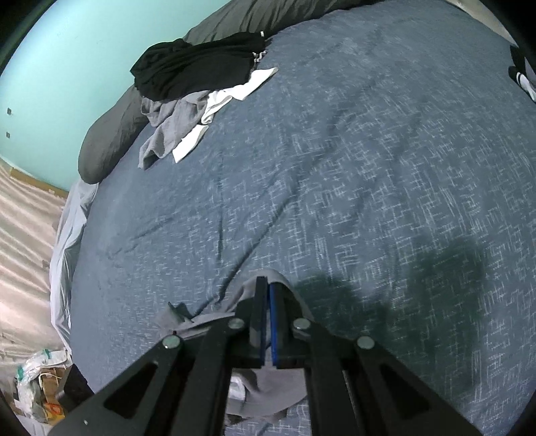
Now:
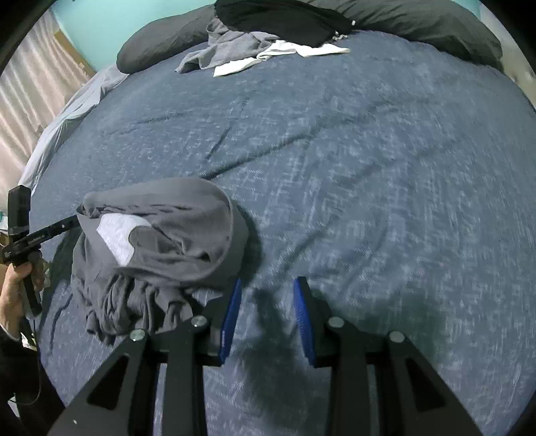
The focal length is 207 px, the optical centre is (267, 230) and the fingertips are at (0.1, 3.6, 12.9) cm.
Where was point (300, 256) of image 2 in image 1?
[338, 314]
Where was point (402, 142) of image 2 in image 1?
[376, 152]
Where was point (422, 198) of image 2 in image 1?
[417, 202]
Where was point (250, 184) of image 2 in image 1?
[268, 269]
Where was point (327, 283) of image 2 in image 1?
[368, 323]
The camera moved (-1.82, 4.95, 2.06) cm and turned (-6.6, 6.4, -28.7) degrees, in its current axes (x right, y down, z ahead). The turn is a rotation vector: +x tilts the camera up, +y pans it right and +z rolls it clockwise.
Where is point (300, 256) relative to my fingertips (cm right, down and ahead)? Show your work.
Match in image 1: (338, 314)
Lens distortion: too large to triangulate
Depth by eye ≈ 14.6 cm
Right of the camera = (x - centre x) × depth / focal length = (300 - 267) × 14.6 / 207 = 2.3 cm
Down from the camera = (y - centre y) × depth / focal length = (256 - 230) × 14.6 / 207 = 1.8 cm
From the fingertips = (right, down, depth) - fingertips = (2.3, 1.8, 14.6) - (0.1, 3.6, 12.9) = (2.2, -1.8, 1.7) cm
Would the fingertips close on that exact spot? no
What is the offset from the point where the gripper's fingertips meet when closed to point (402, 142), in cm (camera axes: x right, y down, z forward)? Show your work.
Match in image 1: (376, 152)
Lens distortion: too large to triangulate
Depth by eye ≈ 16.8 cm
Right of the camera ≈ 14.2 cm
Down from the camera ≈ -9.2 cm
From the fingertips = (right, down, depth) - fingertips = (14.2, -9.2, 16.8) - (0.1, 3.6, 12.9) = (14.1, -12.8, 3.9) cm
Would the fingertips close on that exact spot? no
